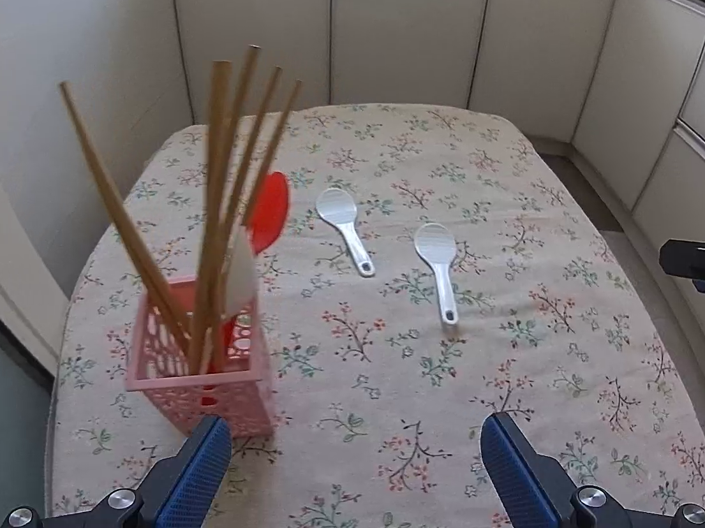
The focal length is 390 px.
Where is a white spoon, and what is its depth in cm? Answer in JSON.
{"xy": [335, 204], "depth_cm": 43.7}
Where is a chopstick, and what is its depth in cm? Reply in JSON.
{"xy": [176, 319], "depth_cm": 23.4}
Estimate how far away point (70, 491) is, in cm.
22.3
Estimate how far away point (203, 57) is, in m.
0.83
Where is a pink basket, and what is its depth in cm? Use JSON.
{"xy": [240, 394], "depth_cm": 21.1}
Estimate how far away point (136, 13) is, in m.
0.53
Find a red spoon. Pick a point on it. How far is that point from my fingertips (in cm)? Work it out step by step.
Where the fingertips would meet: at (357, 416), depth ≈ 13.1 cm
Red spoon: at (272, 201), depth ≈ 21.7 cm
Ahead = object depth - fingertip depth = 21.7 - 13.1 = 8.6 cm
Right of the fingertips ≈ -4.9 cm
Down from the fingertips ≈ -10.0 cm
Distance = sqrt(ahead^2 + right^2 + down^2) = sqrt(8.6^2 + (-4.9)^2 + (-10.0)^2) = 14.1 cm
